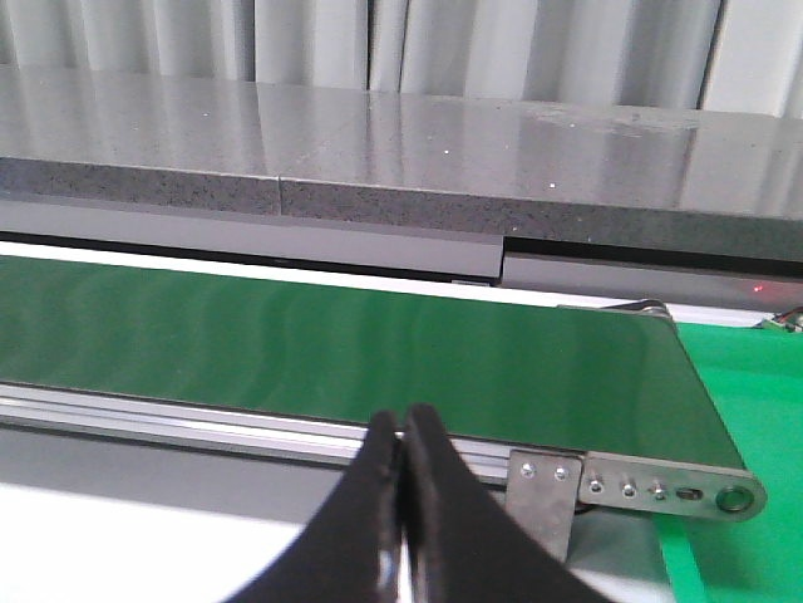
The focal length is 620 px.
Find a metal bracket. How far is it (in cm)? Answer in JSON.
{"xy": [542, 478], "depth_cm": 30.0}
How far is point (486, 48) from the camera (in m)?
1.179
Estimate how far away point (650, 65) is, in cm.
113.8
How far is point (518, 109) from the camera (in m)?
1.013
